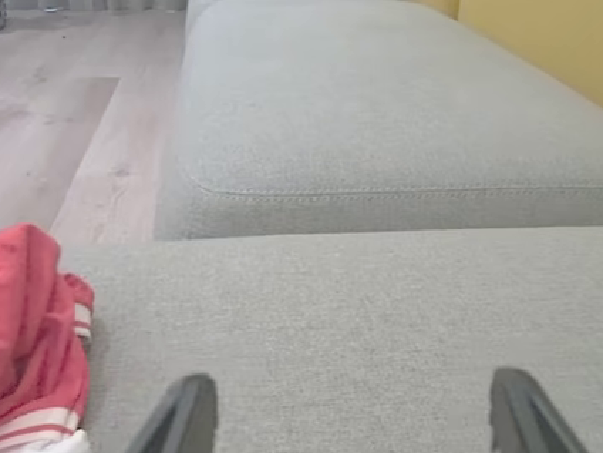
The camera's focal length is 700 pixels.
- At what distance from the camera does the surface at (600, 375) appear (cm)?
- about 31.1 cm
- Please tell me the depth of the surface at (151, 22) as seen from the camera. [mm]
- about 3409 mm
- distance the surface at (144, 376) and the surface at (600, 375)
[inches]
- about 8.4 in
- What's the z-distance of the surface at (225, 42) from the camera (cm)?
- about 117.7 cm
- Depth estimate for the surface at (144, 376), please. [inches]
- about 12.6 in
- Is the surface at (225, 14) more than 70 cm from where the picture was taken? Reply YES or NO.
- YES
